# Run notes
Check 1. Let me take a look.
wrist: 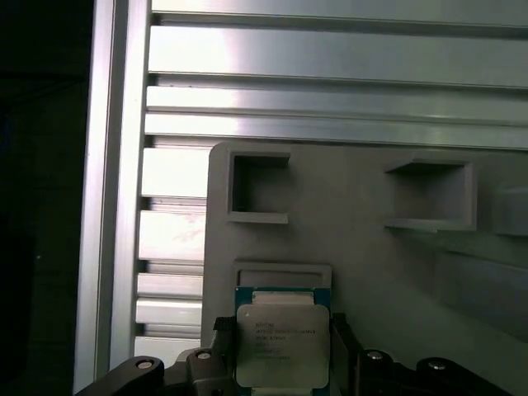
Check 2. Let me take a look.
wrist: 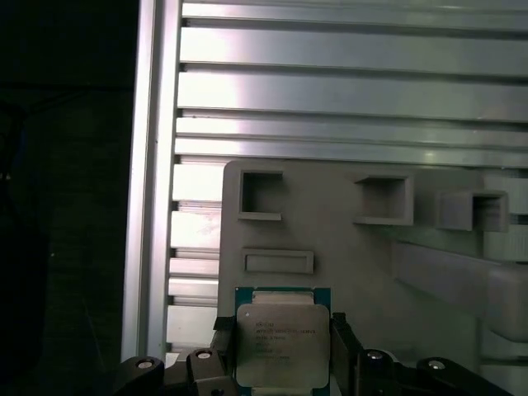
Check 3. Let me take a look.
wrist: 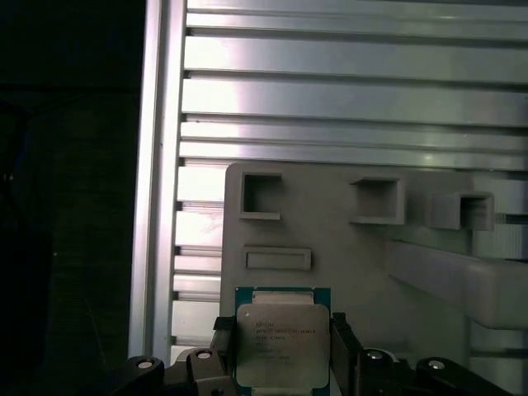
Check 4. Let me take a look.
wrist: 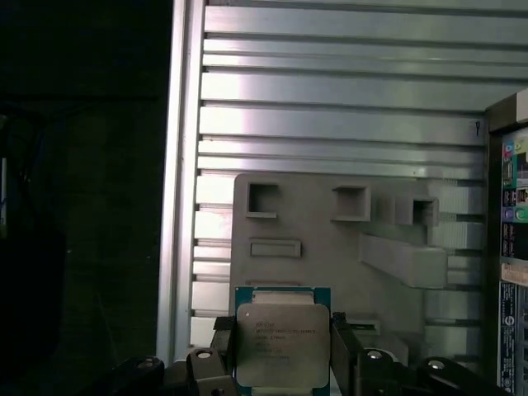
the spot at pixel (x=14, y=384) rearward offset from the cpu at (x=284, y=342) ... 103 cm
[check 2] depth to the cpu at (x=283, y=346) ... 15 cm
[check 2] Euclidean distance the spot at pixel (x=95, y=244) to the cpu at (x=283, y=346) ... 112 cm
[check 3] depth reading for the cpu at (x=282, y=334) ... 15 cm
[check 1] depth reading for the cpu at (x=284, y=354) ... 15 cm
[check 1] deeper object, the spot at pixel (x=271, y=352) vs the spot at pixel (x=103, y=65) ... the spot at pixel (x=103, y=65)
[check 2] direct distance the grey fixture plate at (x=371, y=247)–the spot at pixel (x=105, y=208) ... 105 cm
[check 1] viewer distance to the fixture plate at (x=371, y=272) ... 20 cm
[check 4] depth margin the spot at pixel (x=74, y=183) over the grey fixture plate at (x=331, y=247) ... 85 cm
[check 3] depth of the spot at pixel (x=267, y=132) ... 30 cm
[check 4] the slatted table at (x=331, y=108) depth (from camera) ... 38 cm
